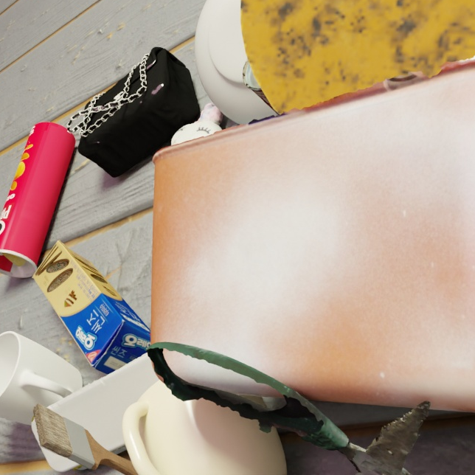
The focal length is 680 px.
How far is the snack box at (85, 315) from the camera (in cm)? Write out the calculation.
Edges: (45, 254), (133, 360)
True size ≈ 14.7 cm
Size in the image = √((133 − 45)² + (360 − 254)²) = 138 px
Distance from the camera = focal length × true size ÷ size in the image = 680 × 14.7 ÷ 138 = 72.4 cm
